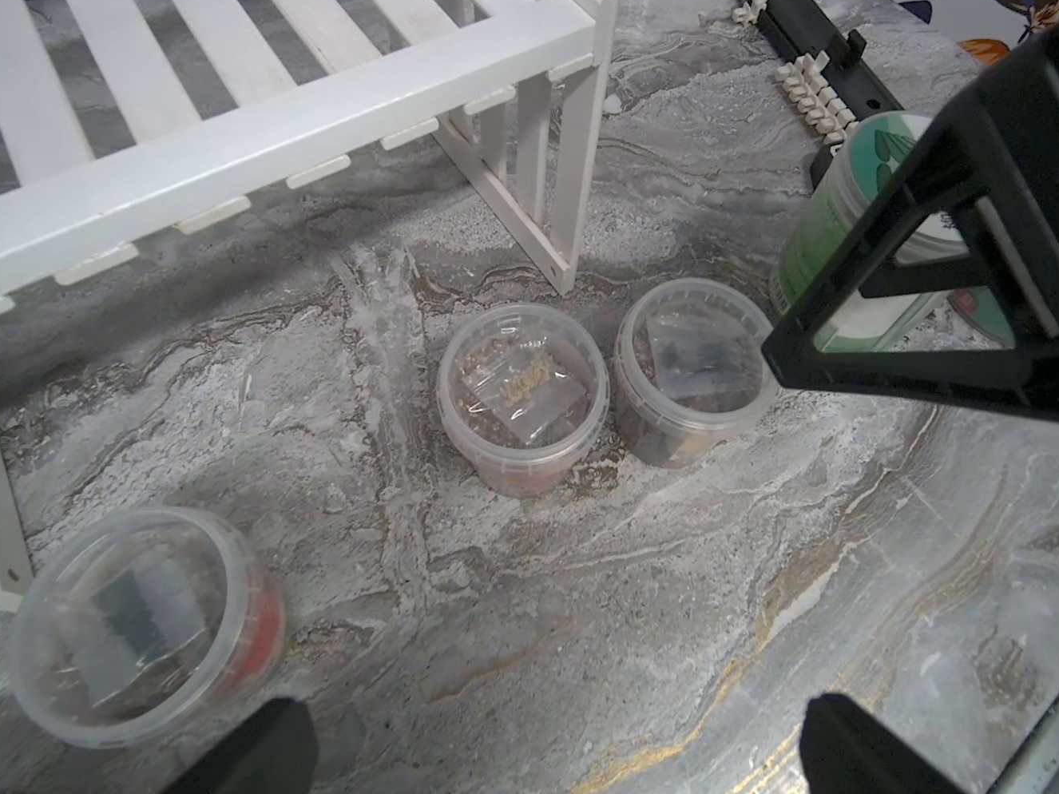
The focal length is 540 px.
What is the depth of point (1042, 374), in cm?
13.0
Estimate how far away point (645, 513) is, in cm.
25.8
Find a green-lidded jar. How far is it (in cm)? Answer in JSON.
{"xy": [854, 187], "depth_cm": 24.6}
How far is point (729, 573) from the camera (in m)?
0.249
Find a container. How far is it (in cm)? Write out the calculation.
Location: (147, 637)
Edge pixels: (92, 526), (182, 722)
Size in pixels = sqrt((182 - 92)^2 + (722 - 526)^2) = 216 px
Actual size: about 6.9 cm
Depth = focal length * actual size / size in pixels = 540 * 6.9 / 216 = 17.2 cm
